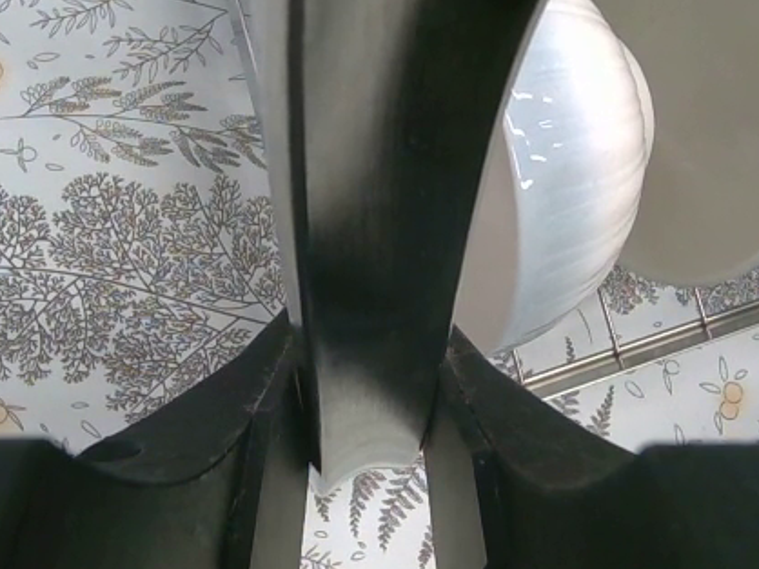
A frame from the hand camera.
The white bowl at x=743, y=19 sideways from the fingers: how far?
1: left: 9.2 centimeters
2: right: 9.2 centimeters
2
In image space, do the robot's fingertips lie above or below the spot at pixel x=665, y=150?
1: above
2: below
2
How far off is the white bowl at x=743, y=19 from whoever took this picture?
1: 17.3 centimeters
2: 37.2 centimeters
1
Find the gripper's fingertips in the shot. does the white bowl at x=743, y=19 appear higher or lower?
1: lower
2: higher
2
